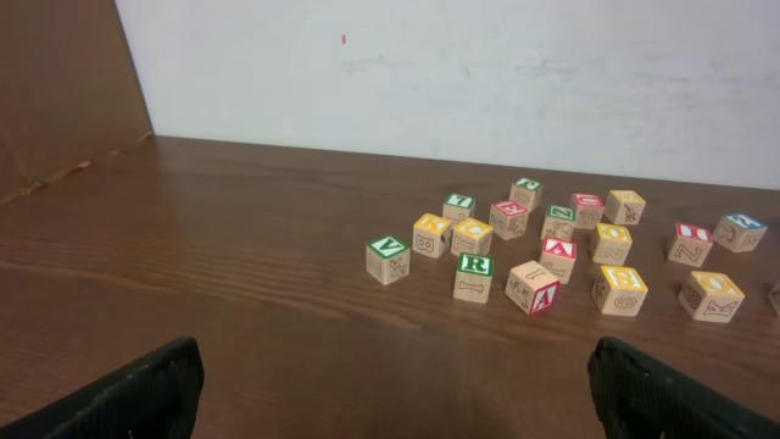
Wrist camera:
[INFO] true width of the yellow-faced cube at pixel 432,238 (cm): 4
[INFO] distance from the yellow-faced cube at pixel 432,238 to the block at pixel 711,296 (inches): 9
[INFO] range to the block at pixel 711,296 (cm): 32
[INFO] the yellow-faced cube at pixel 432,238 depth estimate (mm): 390
